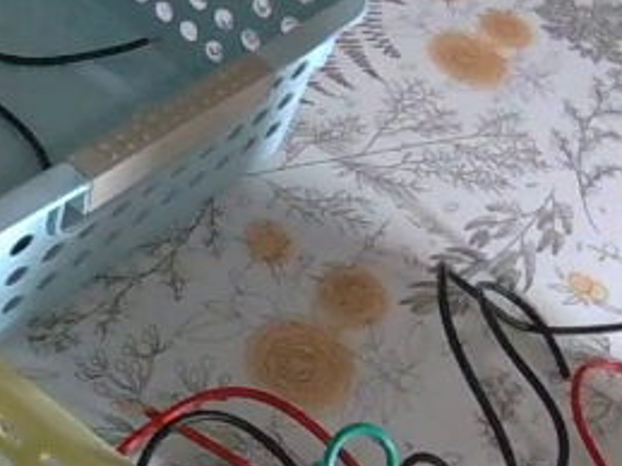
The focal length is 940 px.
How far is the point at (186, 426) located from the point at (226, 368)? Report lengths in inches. Around 1.5 inches, point to point.
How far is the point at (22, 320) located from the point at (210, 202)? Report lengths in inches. Around 3.8 inches, point to point.
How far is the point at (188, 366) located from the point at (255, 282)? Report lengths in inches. Around 1.9 inches, point to point.
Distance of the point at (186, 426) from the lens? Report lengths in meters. The camera is 0.285 meters from the point at (186, 426).
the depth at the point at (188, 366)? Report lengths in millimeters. Maybe 316 millimeters.
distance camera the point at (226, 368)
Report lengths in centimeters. Roughly 32.1 centimeters.
